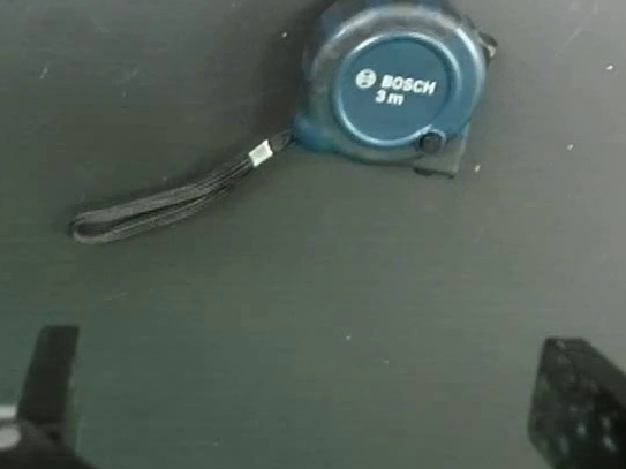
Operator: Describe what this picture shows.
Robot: A blue Bosch tape measure with a black wrist strap lies on a dark, speckled surface, with dark gripper parts showing at the lower corners.
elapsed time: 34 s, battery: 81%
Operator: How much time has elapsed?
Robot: The elapsed time is 34 s.
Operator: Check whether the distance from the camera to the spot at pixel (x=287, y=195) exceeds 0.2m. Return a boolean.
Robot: true
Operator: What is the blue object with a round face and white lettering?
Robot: A tape measure
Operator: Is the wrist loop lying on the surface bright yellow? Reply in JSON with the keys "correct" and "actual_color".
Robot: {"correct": false, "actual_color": "black"}
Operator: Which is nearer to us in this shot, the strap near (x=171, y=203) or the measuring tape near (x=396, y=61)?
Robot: the measuring tape
